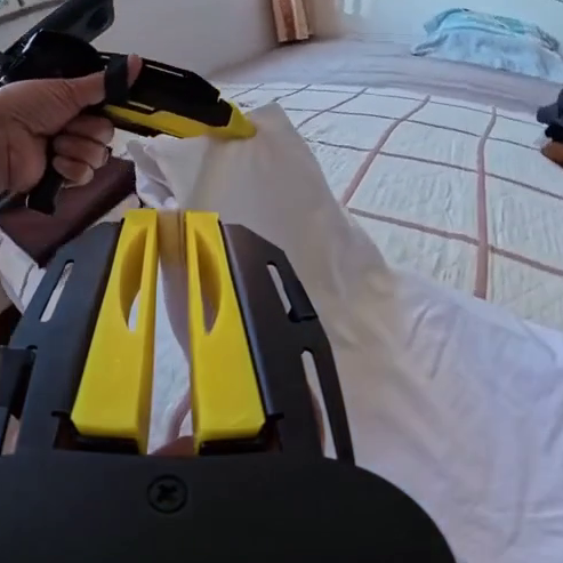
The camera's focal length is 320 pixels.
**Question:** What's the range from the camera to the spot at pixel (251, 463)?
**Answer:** Close to 2.1 in.

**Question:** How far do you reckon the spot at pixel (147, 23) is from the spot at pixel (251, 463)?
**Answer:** That's roughly 59.8 in.

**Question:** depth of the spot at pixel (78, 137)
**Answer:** Roughly 6.5 in.

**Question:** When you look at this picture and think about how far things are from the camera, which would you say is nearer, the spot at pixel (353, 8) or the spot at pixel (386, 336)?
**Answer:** Going with the spot at pixel (386, 336).

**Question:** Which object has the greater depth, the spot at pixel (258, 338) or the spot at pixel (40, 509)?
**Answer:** The farther one is the spot at pixel (258, 338).

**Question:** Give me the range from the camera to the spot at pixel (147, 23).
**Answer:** The camera is 38.7 in from the spot at pixel (147, 23).

